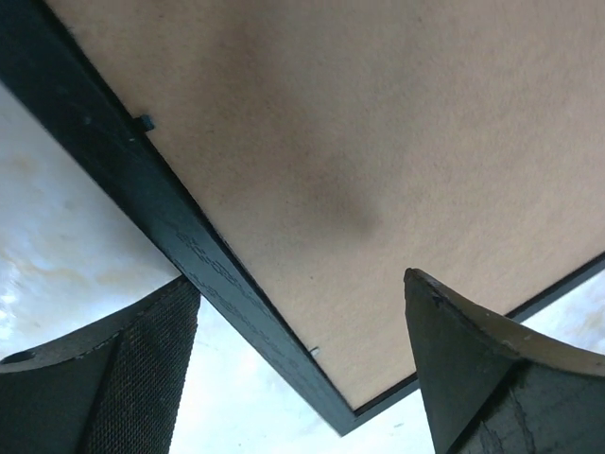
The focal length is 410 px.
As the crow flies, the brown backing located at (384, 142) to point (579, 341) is thirty-six centimetres.
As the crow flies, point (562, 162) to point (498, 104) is six centimetres.
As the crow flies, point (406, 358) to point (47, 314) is nineteen centimetres.
